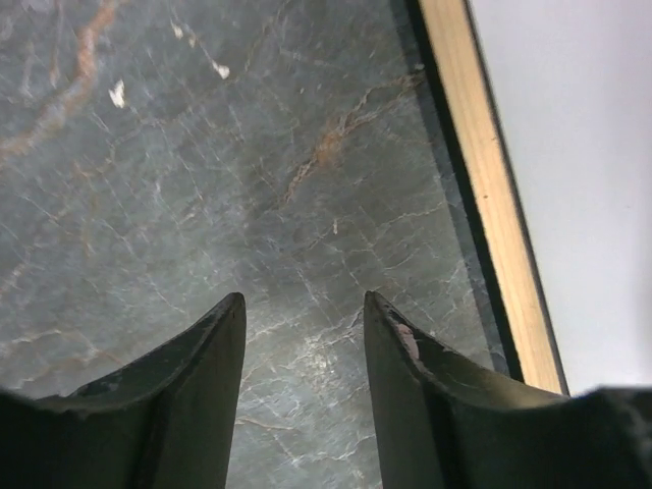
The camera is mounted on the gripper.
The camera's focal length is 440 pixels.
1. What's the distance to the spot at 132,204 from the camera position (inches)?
roughly 7.9in
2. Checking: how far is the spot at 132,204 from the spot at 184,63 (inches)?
roughly 2.7in
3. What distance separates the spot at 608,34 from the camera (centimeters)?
roughly 19.0cm
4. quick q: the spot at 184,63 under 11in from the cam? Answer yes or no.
yes
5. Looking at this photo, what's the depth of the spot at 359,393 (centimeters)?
roughly 22.4cm
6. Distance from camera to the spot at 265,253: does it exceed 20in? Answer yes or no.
no
